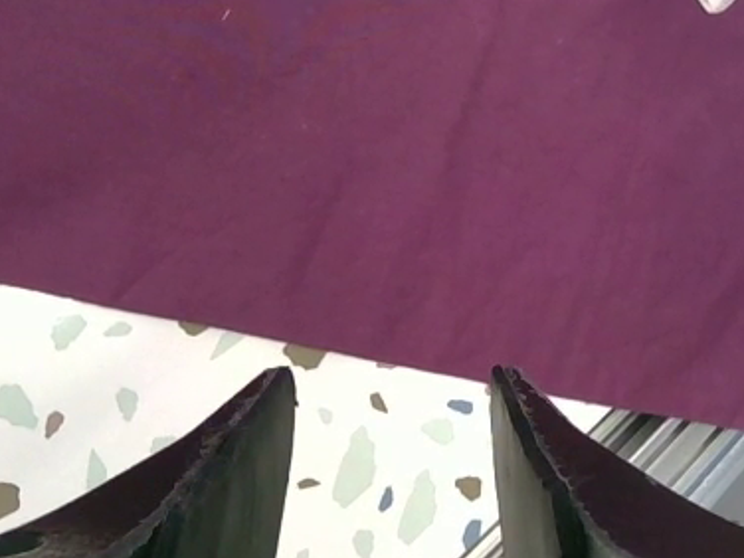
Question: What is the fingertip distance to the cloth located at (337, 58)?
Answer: roughly 16.2 cm

